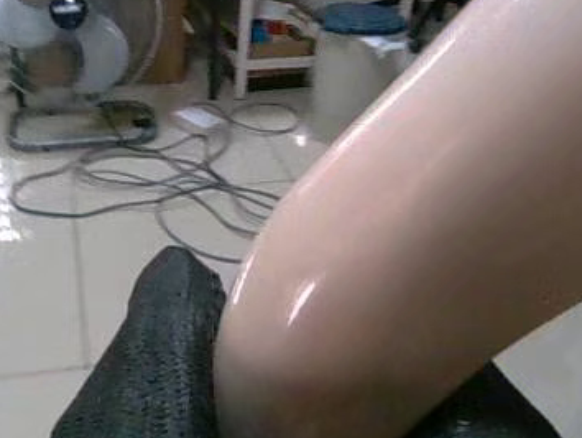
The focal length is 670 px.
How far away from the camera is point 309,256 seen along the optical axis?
0.061 meters

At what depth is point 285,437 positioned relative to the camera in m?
0.065

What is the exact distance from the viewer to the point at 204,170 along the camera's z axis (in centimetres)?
153.8

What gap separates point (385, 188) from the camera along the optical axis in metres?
0.059

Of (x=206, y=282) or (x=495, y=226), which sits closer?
(x=495, y=226)

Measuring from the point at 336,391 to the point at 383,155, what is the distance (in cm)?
2.2

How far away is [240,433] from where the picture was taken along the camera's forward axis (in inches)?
2.59

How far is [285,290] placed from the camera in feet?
0.202

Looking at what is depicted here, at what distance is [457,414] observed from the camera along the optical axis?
63 mm

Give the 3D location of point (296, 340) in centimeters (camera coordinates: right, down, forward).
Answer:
(0.0, 1.1, 6.0)

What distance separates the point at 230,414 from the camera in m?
0.065

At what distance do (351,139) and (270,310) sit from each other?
18 mm

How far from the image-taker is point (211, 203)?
4.709 ft

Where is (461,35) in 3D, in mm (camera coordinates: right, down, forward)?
(15, -17, 63)

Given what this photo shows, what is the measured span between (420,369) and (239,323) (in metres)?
0.017

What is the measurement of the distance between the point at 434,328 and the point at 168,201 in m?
1.394

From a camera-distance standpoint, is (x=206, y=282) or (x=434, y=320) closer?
(x=434, y=320)

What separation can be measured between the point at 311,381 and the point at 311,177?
0.020 metres

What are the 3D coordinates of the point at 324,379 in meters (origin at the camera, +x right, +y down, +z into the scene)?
(0.003, 0.015, 0.061)
